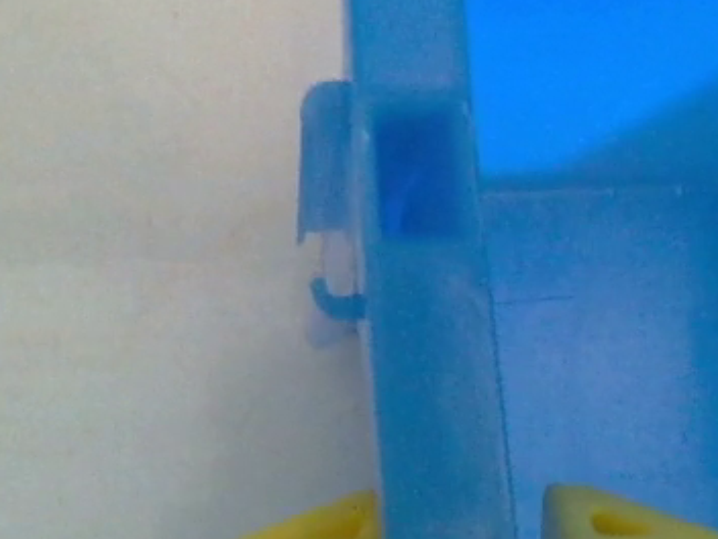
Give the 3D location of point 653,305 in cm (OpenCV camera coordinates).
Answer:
(6.6, 0.8, 17.5)

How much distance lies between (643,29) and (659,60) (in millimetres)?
11

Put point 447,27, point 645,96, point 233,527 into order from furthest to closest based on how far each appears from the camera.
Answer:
point 233,527, point 645,96, point 447,27

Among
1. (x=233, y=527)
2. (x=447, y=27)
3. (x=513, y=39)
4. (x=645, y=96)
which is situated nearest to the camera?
(x=447, y=27)

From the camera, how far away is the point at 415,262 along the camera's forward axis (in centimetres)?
7.1

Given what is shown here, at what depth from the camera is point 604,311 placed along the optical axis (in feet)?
0.569

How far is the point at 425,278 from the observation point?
0.070 meters

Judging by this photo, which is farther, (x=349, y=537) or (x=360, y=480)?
(x=360, y=480)

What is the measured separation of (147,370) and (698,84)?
12.0cm

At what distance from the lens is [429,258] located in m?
0.071

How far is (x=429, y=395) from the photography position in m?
0.069

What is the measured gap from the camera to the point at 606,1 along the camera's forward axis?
9.5cm

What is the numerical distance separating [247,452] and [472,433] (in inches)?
4.32

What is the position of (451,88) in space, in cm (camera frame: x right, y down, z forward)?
(0.9, -1.7, 7.4)

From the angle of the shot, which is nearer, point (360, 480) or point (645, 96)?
point (645, 96)

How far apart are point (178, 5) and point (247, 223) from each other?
0.052 m

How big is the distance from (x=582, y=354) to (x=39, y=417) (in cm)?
11.2

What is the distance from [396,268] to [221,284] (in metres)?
0.110

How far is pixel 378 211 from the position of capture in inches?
2.80

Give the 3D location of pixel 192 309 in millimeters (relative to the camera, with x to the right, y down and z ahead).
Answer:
(-34, 8, 174)

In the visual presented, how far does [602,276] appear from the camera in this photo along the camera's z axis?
0.174m

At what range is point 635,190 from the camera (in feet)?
0.579
